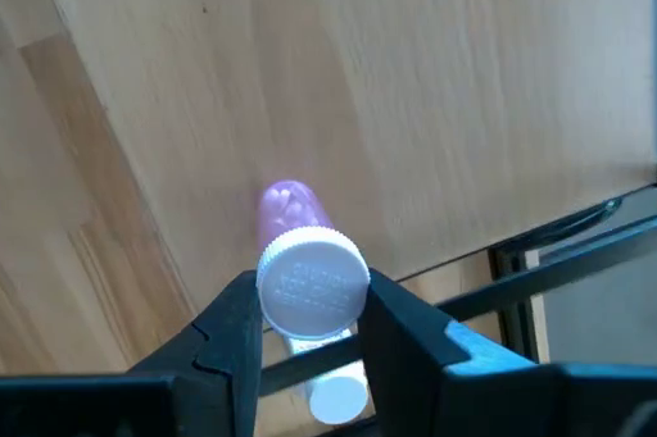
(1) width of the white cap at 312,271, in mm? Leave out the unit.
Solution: 26
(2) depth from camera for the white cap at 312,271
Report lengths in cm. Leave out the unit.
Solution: 9.4
